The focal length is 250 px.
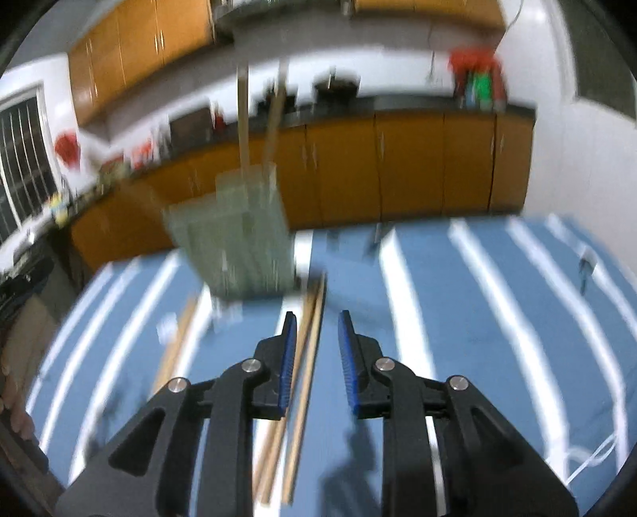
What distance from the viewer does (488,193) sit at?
1.30m

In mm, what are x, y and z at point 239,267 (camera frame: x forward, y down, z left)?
(280, 10, 91)

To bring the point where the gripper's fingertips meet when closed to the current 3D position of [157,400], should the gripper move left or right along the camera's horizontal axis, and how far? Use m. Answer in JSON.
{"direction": "left", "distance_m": 0.048}

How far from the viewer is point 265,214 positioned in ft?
0.77

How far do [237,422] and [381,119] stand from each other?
4.561ft

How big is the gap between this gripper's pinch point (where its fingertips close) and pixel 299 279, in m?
0.20

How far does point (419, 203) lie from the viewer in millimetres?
1415

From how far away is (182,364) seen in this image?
243 millimetres

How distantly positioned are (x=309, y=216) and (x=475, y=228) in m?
1.22

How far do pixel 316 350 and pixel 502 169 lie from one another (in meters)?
1.69

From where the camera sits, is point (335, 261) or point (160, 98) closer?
point (335, 261)

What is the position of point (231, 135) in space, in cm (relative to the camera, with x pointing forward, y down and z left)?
(122.9, -71.7, 49.1)

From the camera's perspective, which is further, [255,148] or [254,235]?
[255,148]

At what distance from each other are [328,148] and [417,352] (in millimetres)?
1253

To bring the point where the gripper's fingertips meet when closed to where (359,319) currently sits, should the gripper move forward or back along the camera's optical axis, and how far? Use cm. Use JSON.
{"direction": "forward", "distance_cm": 13.5}

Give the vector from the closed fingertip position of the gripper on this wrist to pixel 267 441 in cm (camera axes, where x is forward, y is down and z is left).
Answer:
(3.6, 12.1, 4.3)

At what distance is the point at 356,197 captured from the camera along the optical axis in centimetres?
142.4

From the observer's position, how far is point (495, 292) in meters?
0.25

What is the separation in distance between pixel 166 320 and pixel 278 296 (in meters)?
0.18

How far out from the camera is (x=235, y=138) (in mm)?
1225

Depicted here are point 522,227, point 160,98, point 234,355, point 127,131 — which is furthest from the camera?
point 127,131

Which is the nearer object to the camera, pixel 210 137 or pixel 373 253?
pixel 373 253

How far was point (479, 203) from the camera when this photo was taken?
1.36 meters

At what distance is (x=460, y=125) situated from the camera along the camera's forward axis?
1.08m

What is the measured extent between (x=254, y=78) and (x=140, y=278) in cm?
174.1

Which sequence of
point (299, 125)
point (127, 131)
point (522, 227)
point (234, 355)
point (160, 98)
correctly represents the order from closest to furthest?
point (234, 355)
point (522, 227)
point (299, 125)
point (160, 98)
point (127, 131)

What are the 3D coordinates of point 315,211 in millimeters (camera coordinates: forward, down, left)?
(1498, -297, 9)
